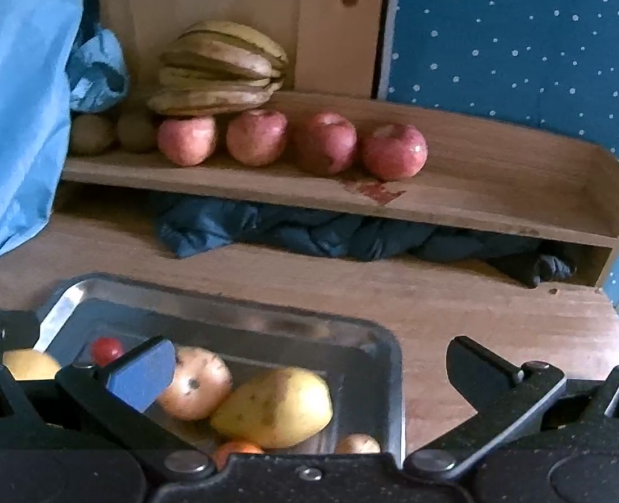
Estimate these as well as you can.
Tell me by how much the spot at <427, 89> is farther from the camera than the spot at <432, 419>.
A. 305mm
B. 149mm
B. 149mm

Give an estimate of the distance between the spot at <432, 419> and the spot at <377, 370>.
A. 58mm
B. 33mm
A. 58mm

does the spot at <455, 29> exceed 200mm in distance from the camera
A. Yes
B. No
A. Yes

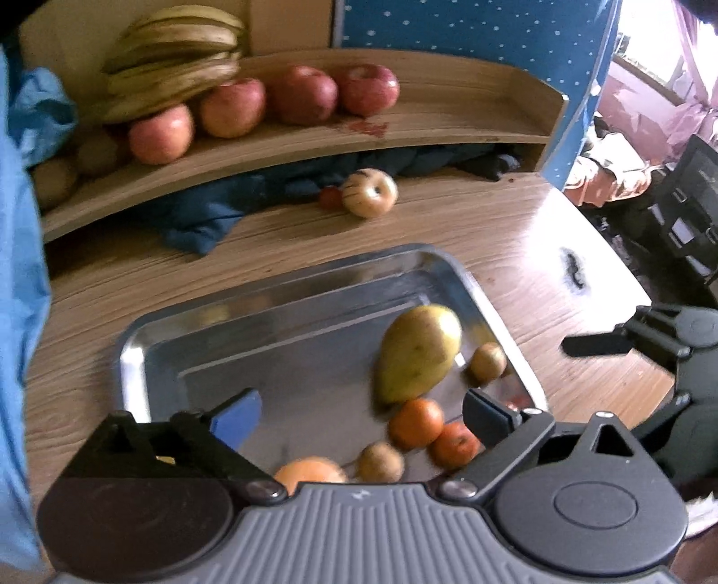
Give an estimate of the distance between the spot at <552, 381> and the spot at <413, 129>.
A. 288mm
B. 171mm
A. 288mm

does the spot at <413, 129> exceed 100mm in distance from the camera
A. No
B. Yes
B. Yes

